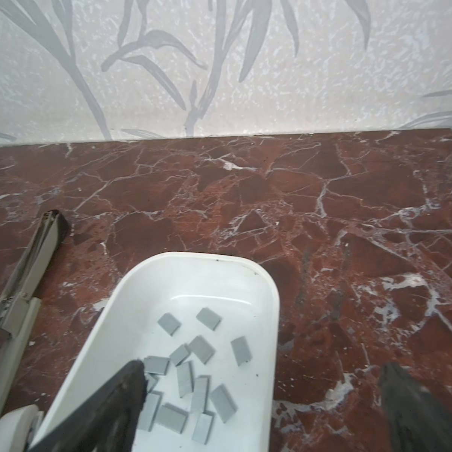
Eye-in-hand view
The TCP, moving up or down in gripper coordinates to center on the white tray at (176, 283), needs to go 4.0 in down.
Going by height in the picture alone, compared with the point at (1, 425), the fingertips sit higher.
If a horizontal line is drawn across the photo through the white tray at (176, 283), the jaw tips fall below it.
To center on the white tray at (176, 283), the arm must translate left.
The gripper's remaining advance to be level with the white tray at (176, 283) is 7.0 in.
